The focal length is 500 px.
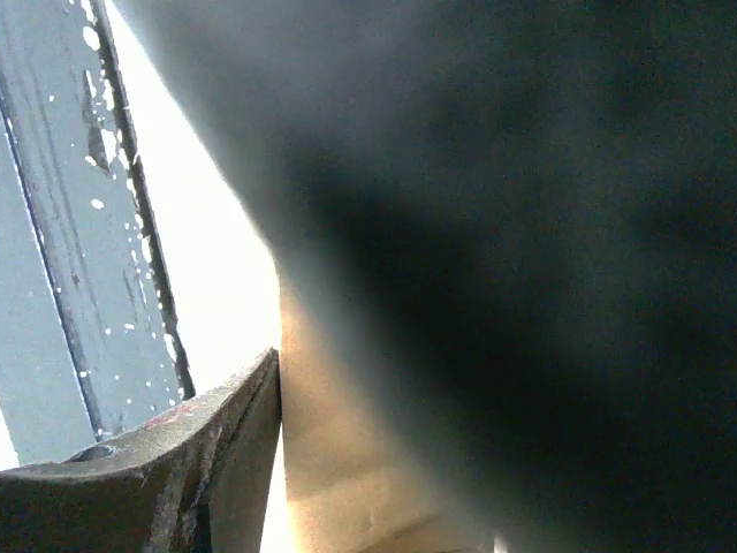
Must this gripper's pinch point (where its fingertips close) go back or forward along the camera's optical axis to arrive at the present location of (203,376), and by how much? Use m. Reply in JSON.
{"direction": "forward", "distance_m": 0.184}

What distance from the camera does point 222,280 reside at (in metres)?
0.32

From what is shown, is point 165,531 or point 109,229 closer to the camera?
point 165,531

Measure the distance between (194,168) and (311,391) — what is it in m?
0.22

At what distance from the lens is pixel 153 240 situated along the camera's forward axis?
318mm

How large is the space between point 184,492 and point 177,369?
0.933 ft

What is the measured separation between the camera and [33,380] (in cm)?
33.1

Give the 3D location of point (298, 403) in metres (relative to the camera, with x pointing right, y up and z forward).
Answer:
(-0.018, -0.033, 0.131)

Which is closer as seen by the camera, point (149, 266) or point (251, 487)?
point (251, 487)

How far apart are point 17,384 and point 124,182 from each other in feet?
0.49

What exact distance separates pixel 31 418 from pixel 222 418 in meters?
0.32

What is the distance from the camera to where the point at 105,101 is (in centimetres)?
30.3

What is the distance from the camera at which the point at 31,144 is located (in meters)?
0.31

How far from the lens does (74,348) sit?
331 millimetres

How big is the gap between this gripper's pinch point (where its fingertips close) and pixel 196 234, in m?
0.21

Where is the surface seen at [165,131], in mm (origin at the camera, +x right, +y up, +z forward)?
(-121, 86, 306)

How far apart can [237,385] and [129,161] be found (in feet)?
0.83

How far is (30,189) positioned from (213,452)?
1.004ft

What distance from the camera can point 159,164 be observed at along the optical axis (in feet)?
1.02

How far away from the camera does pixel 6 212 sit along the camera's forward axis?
0.31 meters

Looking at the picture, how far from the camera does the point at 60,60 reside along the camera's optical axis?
30.0 centimetres

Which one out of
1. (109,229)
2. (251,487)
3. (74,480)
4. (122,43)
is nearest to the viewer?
(74,480)

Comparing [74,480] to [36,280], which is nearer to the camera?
[74,480]

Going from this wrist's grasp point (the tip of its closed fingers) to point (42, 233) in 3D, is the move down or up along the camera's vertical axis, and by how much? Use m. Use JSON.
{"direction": "up", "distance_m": 0.048}

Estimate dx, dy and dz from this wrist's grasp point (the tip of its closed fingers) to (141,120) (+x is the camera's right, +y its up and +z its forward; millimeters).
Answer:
(-141, 114, 156)

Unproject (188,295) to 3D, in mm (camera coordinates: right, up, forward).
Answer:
(-114, -12, 323)

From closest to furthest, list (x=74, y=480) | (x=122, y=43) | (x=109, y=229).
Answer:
(x=74, y=480), (x=122, y=43), (x=109, y=229)
